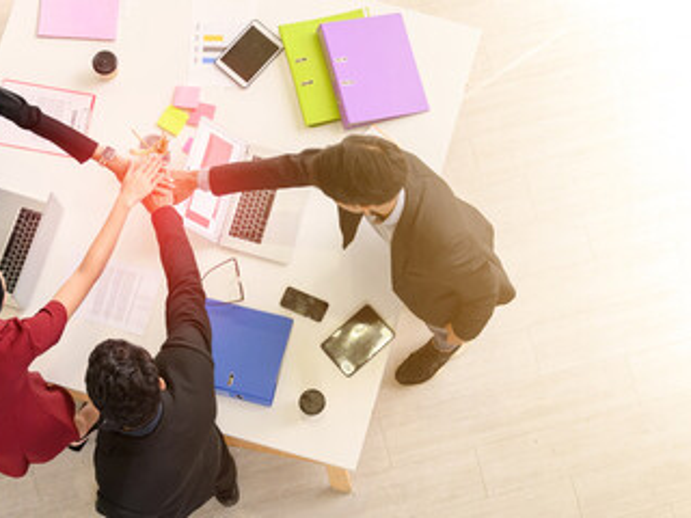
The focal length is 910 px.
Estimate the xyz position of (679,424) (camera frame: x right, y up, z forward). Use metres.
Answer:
(1.30, -0.64, 3.45)

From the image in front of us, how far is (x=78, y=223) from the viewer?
2.81 m

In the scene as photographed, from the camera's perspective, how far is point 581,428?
3.46 meters

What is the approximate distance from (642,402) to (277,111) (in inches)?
71.5

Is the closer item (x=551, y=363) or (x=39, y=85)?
(x=39, y=85)

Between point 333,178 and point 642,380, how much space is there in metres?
1.84

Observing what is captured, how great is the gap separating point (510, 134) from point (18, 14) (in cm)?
194

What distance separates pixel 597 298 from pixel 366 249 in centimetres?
128

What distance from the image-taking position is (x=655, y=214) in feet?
12.1

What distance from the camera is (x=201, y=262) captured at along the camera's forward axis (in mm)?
2762

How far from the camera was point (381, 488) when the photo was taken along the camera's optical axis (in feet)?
11.2

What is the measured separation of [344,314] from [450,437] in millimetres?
1000

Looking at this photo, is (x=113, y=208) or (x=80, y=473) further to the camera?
(x=80, y=473)

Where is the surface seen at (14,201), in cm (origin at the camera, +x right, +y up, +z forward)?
(-99, 17, 278)

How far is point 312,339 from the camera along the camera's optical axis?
8.82 ft

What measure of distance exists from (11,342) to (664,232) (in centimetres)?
254

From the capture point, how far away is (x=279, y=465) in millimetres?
3427

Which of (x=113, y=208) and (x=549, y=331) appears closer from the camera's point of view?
(x=113, y=208)

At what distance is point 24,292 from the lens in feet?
8.95

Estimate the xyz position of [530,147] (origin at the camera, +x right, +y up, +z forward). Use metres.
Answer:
(0.78, 0.47, 3.78)

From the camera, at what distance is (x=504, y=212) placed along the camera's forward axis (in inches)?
146
